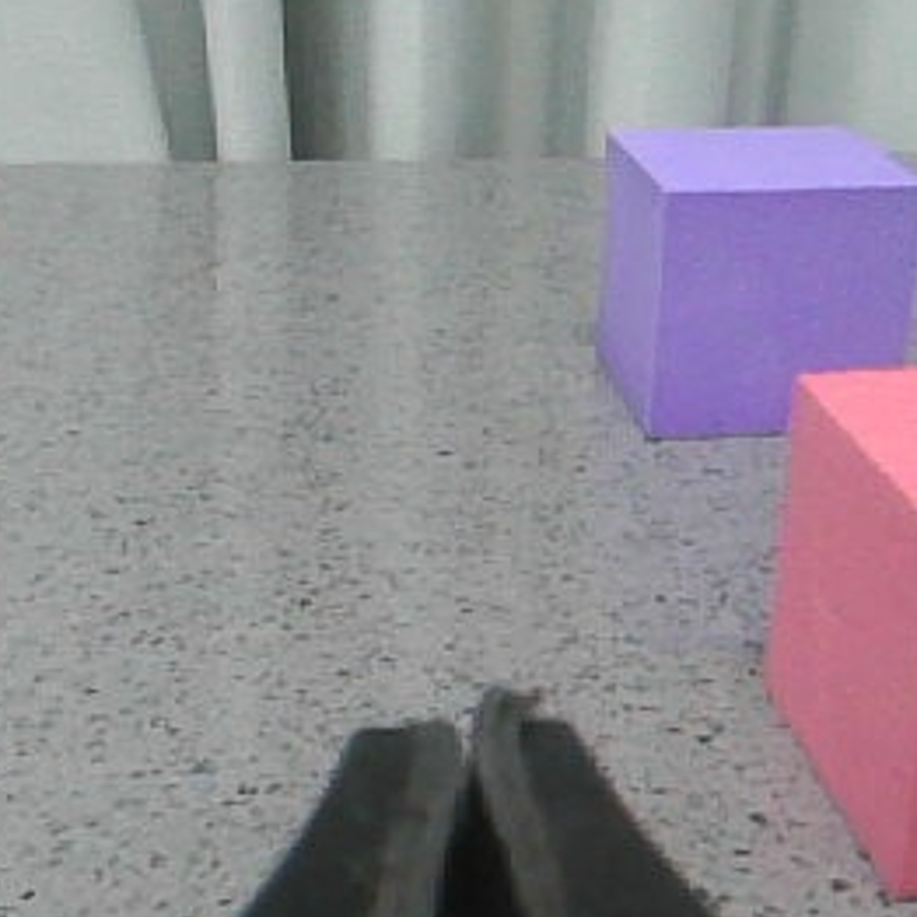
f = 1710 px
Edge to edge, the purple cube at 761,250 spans 76 millimetres.
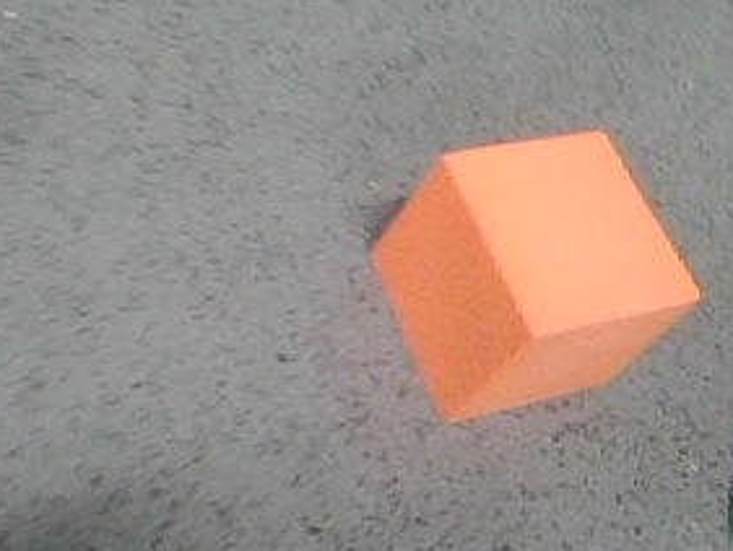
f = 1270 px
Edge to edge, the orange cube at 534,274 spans 82 millimetres.
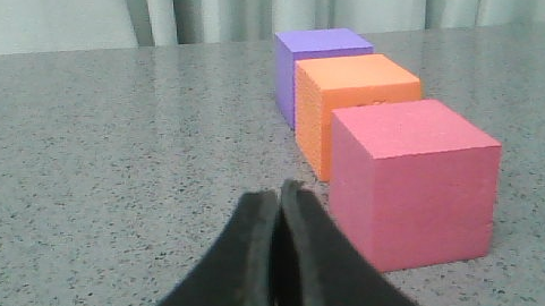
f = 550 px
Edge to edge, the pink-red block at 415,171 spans 81 millimetres.
